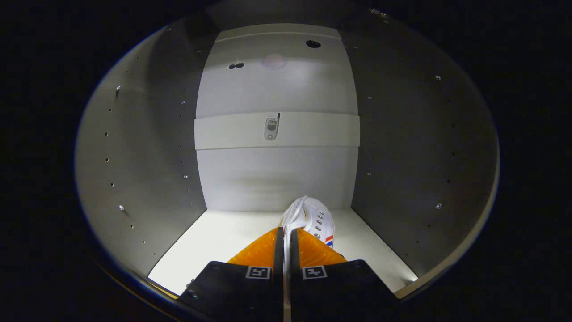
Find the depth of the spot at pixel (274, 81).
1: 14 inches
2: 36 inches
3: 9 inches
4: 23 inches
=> 3
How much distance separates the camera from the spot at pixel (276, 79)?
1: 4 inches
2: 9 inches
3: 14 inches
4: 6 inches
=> 2
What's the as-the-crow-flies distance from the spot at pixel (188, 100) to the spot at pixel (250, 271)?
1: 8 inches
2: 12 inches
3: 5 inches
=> 2
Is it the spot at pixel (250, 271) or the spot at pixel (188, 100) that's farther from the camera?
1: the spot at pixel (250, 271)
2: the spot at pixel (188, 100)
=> 2
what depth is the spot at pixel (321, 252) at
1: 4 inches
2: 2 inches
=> 1
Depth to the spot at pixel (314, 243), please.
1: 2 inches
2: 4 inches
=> 2
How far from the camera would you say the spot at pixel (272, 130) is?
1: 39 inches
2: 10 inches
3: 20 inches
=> 2
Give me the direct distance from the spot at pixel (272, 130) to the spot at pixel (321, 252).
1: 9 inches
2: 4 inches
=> 1
